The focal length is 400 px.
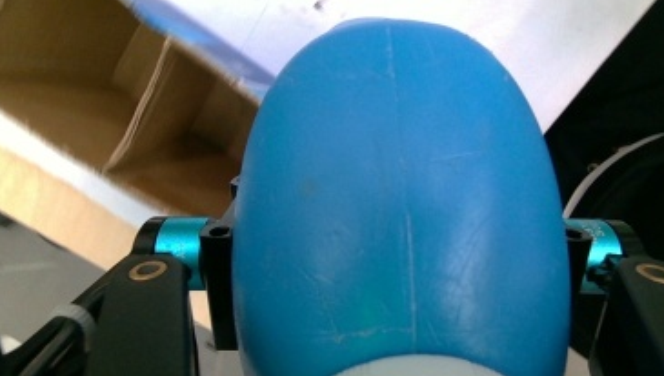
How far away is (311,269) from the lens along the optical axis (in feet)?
0.217

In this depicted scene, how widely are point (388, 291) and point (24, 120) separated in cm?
28.3

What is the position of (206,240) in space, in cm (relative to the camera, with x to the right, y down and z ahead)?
(-2.7, 1.1, 8.5)

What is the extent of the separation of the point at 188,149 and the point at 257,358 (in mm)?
325

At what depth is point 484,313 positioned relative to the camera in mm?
62

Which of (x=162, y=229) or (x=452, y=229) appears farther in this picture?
(x=162, y=229)

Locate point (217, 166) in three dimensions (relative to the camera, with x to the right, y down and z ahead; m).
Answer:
(-0.107, -0.020, 0.373)

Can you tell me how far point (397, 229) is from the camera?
6.6cm

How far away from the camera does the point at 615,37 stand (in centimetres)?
37.2

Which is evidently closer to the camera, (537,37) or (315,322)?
(315,322)

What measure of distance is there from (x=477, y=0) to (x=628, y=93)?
0.256m

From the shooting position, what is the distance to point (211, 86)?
1.276 ft

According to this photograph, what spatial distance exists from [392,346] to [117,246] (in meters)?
0.481

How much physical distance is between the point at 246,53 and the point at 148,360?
1.218 ft

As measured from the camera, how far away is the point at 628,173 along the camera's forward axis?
45.7 centimetres

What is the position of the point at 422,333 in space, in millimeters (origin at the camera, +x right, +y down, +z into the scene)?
(14, 22, 60)

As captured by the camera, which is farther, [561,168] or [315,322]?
[561,168]

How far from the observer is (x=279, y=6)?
1.228 ft

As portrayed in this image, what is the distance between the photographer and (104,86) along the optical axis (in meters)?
0.380

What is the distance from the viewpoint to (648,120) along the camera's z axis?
1.545 ft

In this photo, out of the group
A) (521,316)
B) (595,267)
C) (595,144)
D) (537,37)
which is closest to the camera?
(521,316)

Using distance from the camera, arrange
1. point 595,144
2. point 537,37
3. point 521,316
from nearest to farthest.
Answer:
point 521,316, point 537,37, point 595,144

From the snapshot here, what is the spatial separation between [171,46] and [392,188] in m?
0.213
